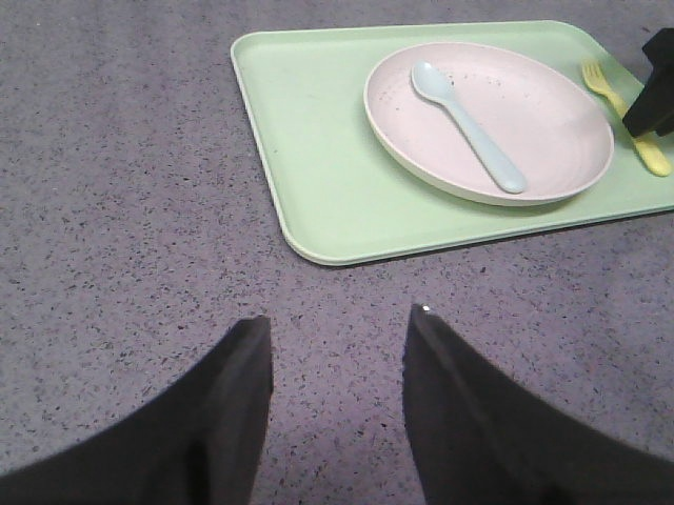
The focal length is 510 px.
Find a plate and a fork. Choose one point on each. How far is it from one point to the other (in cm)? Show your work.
Plate: pixel (546, 123), depth: about 44.5 cm
Fork: pixel (647, 147), depth: about 44.0 cm
Offset across the image: about 8.6 cm
Depth offset = 44.5 - 44.0 = 0.5 cm
Straight-line distance = sqrt(offset across the image^2 + depth offset^2) = sqrt(8.6^2 + 0.5^2) = 8.6 cm
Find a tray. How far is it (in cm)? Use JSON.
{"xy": [350, 205], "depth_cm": 36.4}
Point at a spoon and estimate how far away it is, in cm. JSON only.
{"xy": [432, 84], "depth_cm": 45.2}
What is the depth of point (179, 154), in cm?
38.0
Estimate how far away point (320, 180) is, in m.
0.377
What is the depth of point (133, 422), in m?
0.074
